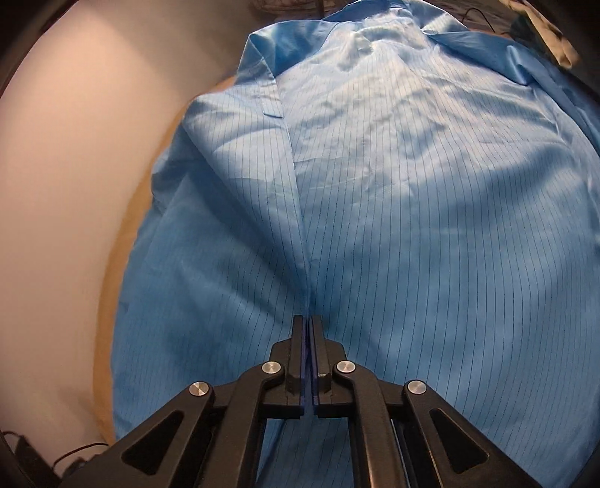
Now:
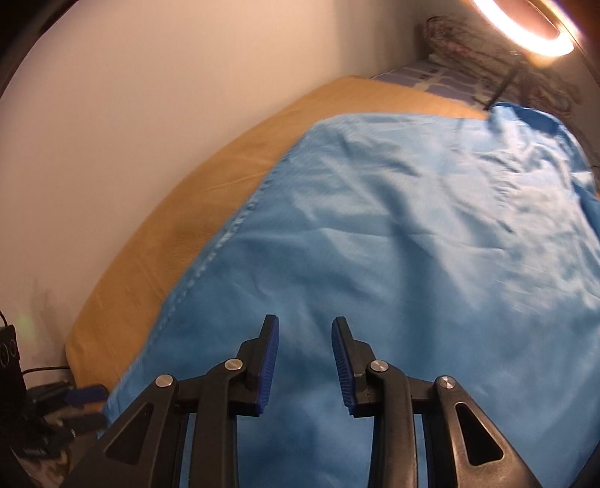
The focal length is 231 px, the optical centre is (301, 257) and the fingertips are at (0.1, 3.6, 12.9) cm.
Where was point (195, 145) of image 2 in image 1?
[103, 234]
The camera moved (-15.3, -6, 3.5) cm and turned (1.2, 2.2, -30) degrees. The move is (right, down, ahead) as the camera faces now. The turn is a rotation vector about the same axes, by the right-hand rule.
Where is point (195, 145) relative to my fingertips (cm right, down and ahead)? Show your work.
Match in image 1: (103, 234)
Lens distortion: too large to triangulate
Estimated depth ≈ 25.8 cm
Right of the camera ≈ -14.3 cm
Down from the camera ≈ -14.9 cm
Offset = (right, down, depth) - fingertips = (-14.3, -14.9, 25.8) - (0.1, 3.6, 12.9) = (-14.4, -18.5, 12.9) cm
Between the fingers? no
